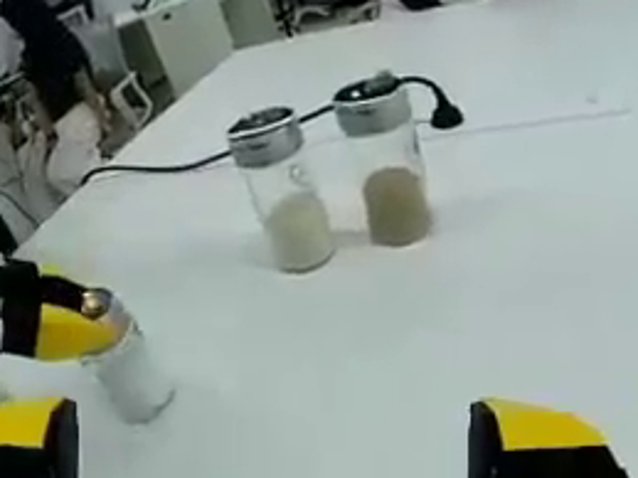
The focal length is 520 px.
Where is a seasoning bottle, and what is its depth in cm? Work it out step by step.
Position in the image: (264, 139)
Endpoints: (252, 200), (313, 180)
Span in pixels = sqrt((313 - 252)^2 + (200 - 180)^2) = 64 px
Physical span: about 4.8 cm
Distance from the camera = focal length * physical span / span in pixels = 520 * 4.8 / 64 = 39.0 cm
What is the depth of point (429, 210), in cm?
42.3
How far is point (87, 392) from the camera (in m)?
0.356
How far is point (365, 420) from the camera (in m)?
0.266
